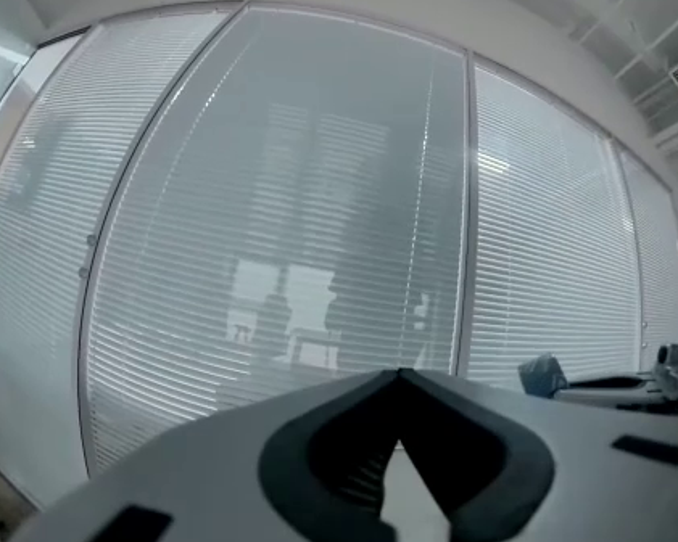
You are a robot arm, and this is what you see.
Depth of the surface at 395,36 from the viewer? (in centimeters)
74.0 cm
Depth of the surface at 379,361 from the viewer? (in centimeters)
58.6 cm
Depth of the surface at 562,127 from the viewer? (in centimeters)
72.3 cm
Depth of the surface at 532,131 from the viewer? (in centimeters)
70.4 cm
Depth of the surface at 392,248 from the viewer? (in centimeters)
62.5 cm
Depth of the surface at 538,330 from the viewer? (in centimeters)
60.2 cm
